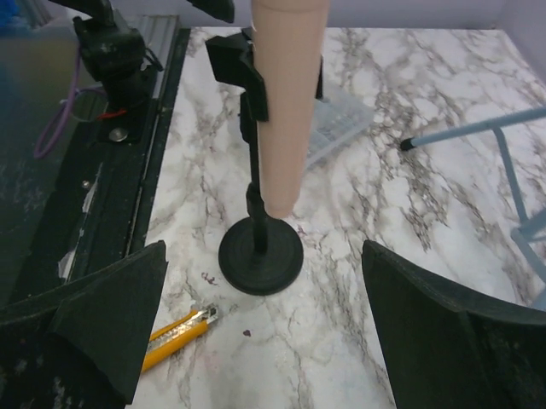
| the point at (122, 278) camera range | 10.9 centimeters |
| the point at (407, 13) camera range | 75.7 centimeters |
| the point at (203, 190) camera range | 49.5 centimeters |
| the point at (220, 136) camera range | 55.5 centimeters |
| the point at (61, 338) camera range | 7.8 centimeters |
